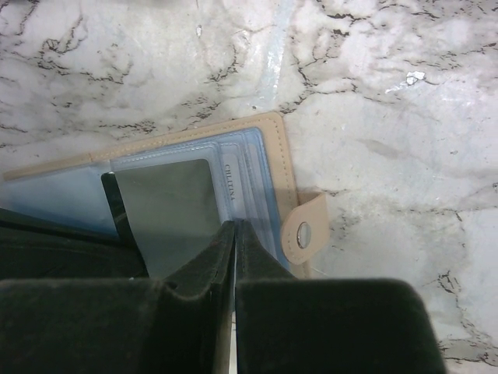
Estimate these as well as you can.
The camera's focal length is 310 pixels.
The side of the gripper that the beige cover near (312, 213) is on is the right.
